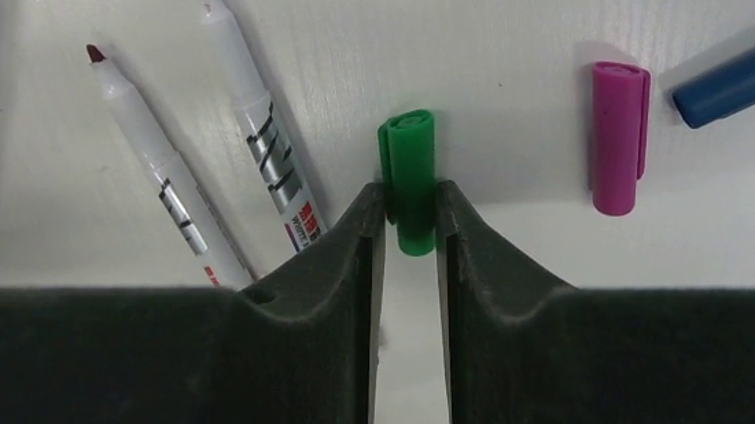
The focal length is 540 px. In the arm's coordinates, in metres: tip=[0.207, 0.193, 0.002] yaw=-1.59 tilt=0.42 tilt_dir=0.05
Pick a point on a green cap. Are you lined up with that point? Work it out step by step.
Green cap: pixel (407, 136)
Where the gripper would land: (409, 193)
Gap right in the picture ~ 0.000 m
Gap up in the picture ~ 0.024 m
Picture right, in the arm's axes = (cos(yaw), sin(yaw)) = (cos(-1.59), sin(-1.59)) = (-0.019, -1.000)
Picture up, in the arm's axes = (-sin(yaw), cos(yaw)) = (1.000, -0.019)
Move = gap right * picture right + gap up * picture up = 0.000 * (-0.019, -1.000) + 0.024 * (1.000, -0.019) = (0.024, 0.000) m
New position = tip + move = (0.207, 0.193) + (0.024, 0.000) = (0.231, 0.193) m
Length of the move = sqrt(0.024**2 + 0.000**2) = 0.024 m
Lined up (within 0.02 m)? 0.024 >= 0.02, so no
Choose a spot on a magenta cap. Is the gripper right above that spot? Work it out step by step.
Magenta cap: pixel (619, 107)
Where the gripper would land: (409, 193)
Gap right in the picture ~ 0.049 m
Gap up in the picture ~ 0.031 m
Picture right, in the arm's axes = (cos(yaw), sin(yaw)) = (cos(-1.59), sin(-1.59)) = (-0.019, -1.000)
Picture up, in the arm's axes = (-sin(yaw), cos(yaw)) = (1.000, -0.019)
Move = gap right * picture right + gap up * picture up = 0.049 * (-0.019, -1.000) + 0.031 * (1.000, -0.019) = (0.030, -0.050) m
New position = tip + move = (0.207, 0.193) + (0.030, -0.050) = (0.237, 0.143) m
Length of the move = sqrt(0.030**2 + (-0.050)**2) = 0.058 m
Lined up (within 0.02 m)? 0.058 >= 0.02, so no
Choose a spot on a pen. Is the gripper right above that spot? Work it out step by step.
Pen: pixel (180, 194)
Where the gripper would land: (409, 193)
Gap right in the picture ~ -0.060 m
Gap up in the picture ~ 0.005 m
Picture right, in the arm's axes = (cos(yaw), sin(yaw)) = (cos(-1.59), sin(-1.59)) = (-0.019, -1.000)
Picture up, in the arm's axes = (-sin(yaw), cos(yaw)) = (1.000, -0.019)
Move = gap right * picture right + gap up * picture up = -0.060 * (-0.019, -1.000) + 0.005 * (1.000, -0.019) = (0.006, 0.060) m
New position = tip + move = (0.207, 0.193) + (0.006, 0.060) = (0.213, 0.253) m
Length of the move = sqrt(0.006**2 + 0.060**2) = 0.060 m
Lined up (within 0.02 m)? 0.060 >= 0.02, so no
